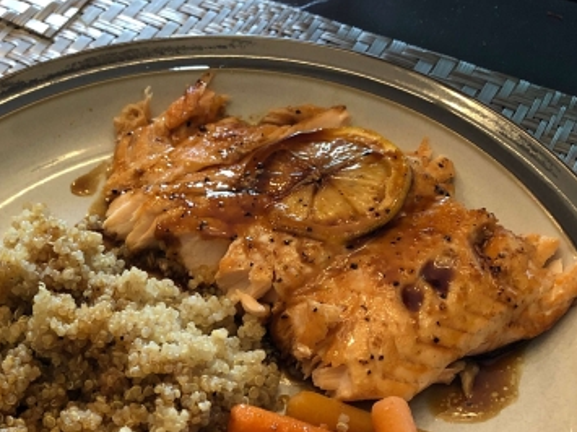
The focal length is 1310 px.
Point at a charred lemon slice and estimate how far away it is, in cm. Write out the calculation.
Position in the image: (334, 182)
Edge pixels: (255, 185), (412, 177)
Apparent size = √((412 − 255)² + (185 − 177)²) = 157 px
True size ≈ 4.7 cm
Depth = focal length × true size ÷ apparent size = 1310 × 4.7 ÷ 157 = 39.2 cm
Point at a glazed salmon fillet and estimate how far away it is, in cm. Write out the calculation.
Position in the image: (334, 252)
Edge pixels: (119, 155), (548, 325)
Apparent size = √((548 − 119)² + (325 − 155)²) = 461 px
True size ≈ 13.5 cm
Depth = focal length × true size ÷ apparent size = 1310 × 13.5 ÷ 461 = 38.4 cm
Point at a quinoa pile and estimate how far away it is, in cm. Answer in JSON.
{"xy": [38, 416], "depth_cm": 36.6}
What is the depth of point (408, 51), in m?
0.47
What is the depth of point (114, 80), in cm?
43.8
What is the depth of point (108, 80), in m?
0.44
